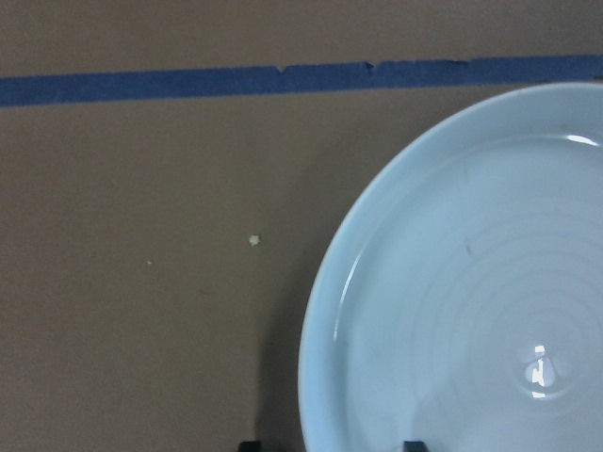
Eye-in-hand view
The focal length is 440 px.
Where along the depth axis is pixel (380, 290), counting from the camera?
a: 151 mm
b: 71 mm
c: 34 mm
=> a
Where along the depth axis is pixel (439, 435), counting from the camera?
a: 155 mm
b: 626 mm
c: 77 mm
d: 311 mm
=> a
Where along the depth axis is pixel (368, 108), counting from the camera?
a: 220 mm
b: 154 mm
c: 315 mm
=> b
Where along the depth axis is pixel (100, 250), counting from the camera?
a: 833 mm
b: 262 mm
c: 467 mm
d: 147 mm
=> d
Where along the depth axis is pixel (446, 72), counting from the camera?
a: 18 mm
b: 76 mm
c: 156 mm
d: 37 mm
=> c
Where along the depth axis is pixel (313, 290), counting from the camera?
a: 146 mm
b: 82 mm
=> a
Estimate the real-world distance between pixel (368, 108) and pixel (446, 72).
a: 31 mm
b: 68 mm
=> a
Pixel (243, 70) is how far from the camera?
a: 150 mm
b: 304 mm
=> a
